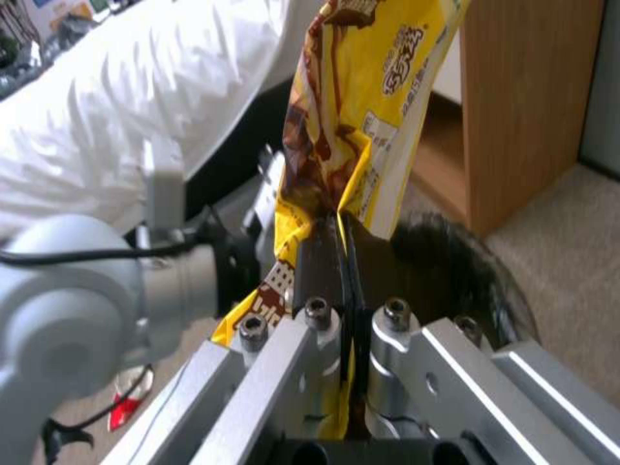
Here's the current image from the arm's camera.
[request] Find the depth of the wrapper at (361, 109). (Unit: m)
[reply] 0.139
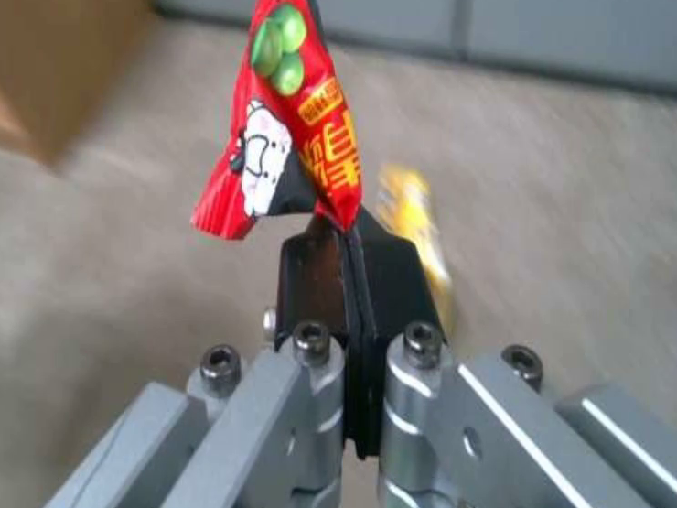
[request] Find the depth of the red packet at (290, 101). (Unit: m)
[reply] 0.123
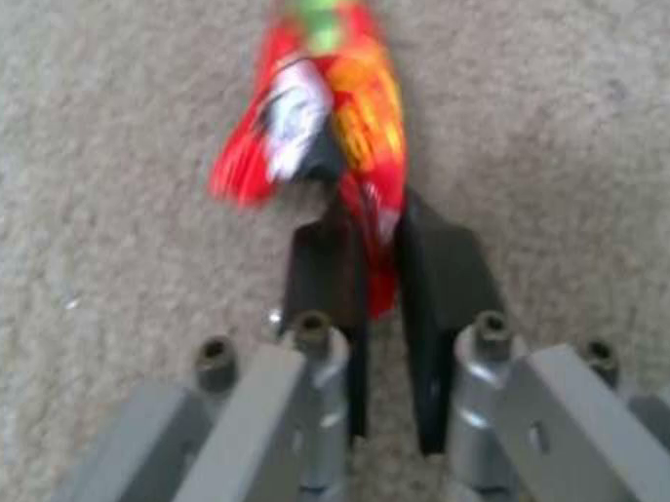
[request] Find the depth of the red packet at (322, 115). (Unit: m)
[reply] 0.116
